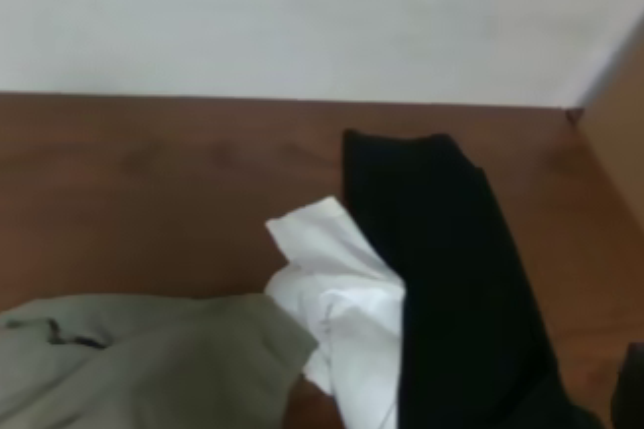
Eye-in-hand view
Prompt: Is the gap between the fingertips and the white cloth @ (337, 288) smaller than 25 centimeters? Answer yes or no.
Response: no

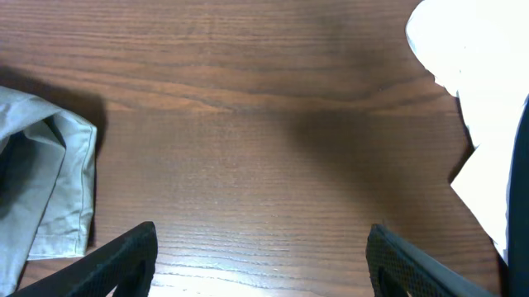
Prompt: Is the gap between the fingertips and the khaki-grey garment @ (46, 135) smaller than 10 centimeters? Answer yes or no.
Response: no

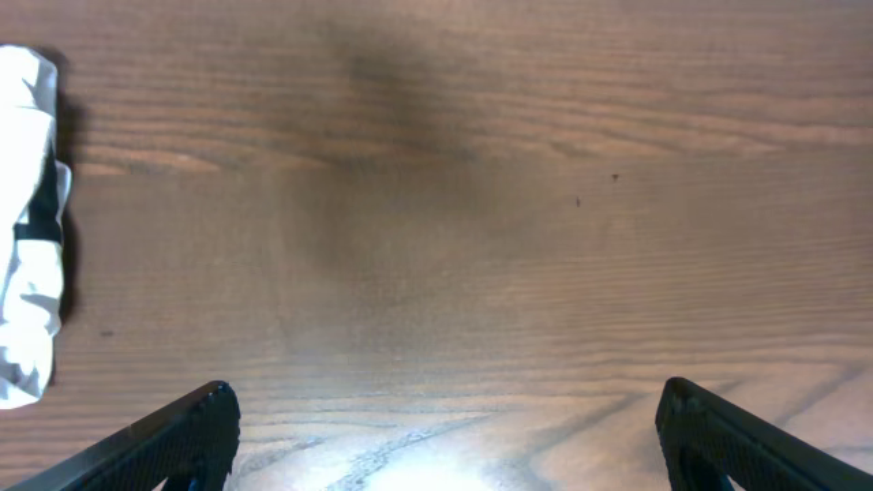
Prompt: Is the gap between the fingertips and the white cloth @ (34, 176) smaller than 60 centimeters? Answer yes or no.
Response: yes

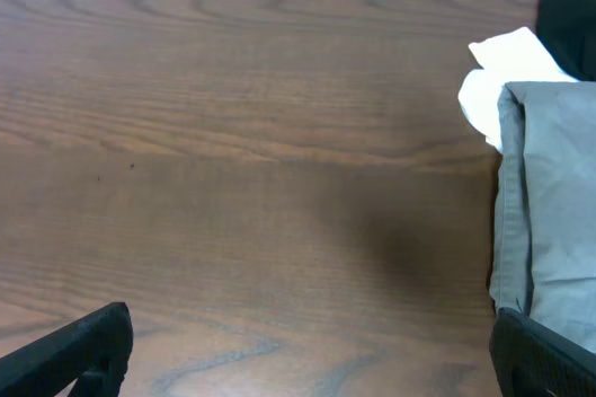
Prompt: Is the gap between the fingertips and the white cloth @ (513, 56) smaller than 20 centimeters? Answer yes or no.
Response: no

